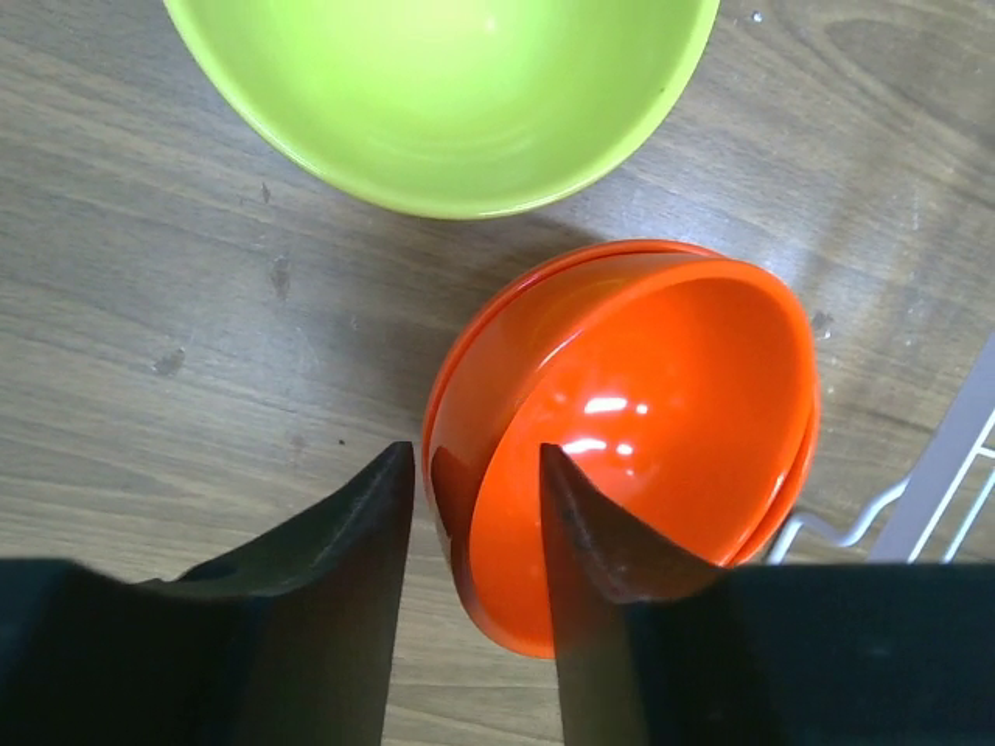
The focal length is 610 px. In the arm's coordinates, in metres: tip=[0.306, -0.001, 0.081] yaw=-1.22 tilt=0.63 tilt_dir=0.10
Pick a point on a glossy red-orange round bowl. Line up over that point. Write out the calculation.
Glossy red-orange round bowl: at (658, 358)
Where the gripper would land: (475, 457)
Gap right in the image: about 0.061 m
Gap up in the image: about 0.014 m
Image right, in the arm's axes = (cos(yaw), sin(yaw)) = (cos(-1.22), sin(-1.22)) = (0.344, -0.939)
Image up, in the arm's axes = (-sin(yaw), cos(yaw)) = (0.939, 0.344)
Move = gap right * image right + gap up * image up = 0.061 * (0.344, -0.939) + 0.014 * (0.939, 0.344) = (0.034, -0.052) m
Goal = tip + move = (0.306, -0.001) + (0.034, -0.052) = (0.340, -0.053) m
Length of the move = sqrt(0.034^2 + (-0.052)^2) = 0.062 m
Lined up before the move (within 0.02 m)? 0.062 >= 0.02, so no
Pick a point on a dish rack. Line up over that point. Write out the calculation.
Dish rack: at (958, 446)
Where the gripper would land: (475, 457)
Gap right in the image: about 0.152 m
Gap up in the image: about -0.013 m
Image right, in the arm's axes = (cos(yaw), sin(yaw)) = (cos(-1.22), sin(-1.22)) = (0.344, -0.939)
Image up, in the arm's axes = (-sin(yaw), cos(yaw)) = (0.939, 0.344)
Move = gap right * image right + gap up * image up = 0.152 * (0.344, -0.939) + (-0.013) * (0.939, 0.344) = (0.040, -0.147) m
Goal = tip + move = (0.306, -0.001) + (0.040, -0.147) = (0.346, -0.148) m
Length of the move = sqrt(0.040^2 + (-0.147)^2) = 0.152 m
Lined up before the move (within 0.02 m)? 0.152 >= 0.02, so no
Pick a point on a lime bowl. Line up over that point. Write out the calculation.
Lime bowl: at (460, 109)
Where the gripper would land: (475, 457)
Gap right in the image: about 0.001 m
Gap up in the image: about 0.083 m
Image right, in the arm's axes = (cos(yaw), sin(yaw)) = (cos(-1.22), sin(-1.22)) = (0.344, -0.939)
Image up, in the arm's axes = (-sin(yaw), cos(yaw)) = (0.939, 0.344)
Move = gap right * image right + gap up * image up = 0.001 * (0.344, -0.939) + 0.083 * (0.939, 0.344) = (0.078, 0.028) m
Goal = tip + move = (0.306, -0.001) + (0.078, 0.028) = (0.384, 0.027) m
Length of the move = sqrt(0.078^2 + 0.028^2) = 0.083 m
Lined up before the move (within 0.02 m)? 0.083 >= 0.02, so no
